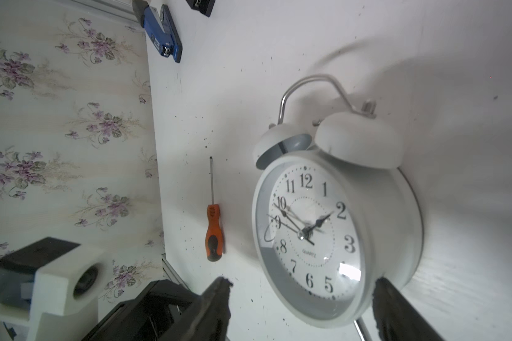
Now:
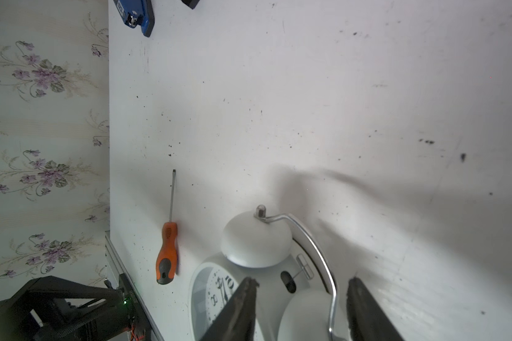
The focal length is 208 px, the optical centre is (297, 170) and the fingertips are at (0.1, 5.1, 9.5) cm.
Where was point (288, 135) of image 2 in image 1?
[296, 61]
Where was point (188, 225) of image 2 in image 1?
[228, 207]
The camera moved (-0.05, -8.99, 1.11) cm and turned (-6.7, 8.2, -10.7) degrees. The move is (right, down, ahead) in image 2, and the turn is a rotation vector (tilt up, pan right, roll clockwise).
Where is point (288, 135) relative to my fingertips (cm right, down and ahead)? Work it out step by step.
In image 1: (296, 61)
Lens distortion: small
Without the rotation = (296, 61) rotated by (6.7, -8.2, 10.7) degrees = (289, 26)
Disparity in y = 26 - 135 = -109 px
Pixels from centre = 26 - 170 = -144 px
Depth = (focal length · move down - pixels from centre · move ahead) / disparity = (208 · (-8.99) - (-144) · 1.11) / (-109) = (-1869.92 - (-159.84)) / (-109) = -1710.08 / (-109) = 15.7 cm
Right of the camera ≈ -0.6 cm
Down from the camera ≈ -2.4 cm
From the fingertips = (right, down, depth) - fingertips = (-0.6, -2.4, 15.7) - (0.1, 5.1, 9.5) = (-0.7, -7.5, 6.2) cm
Would the fingertips close on that exact spot? no
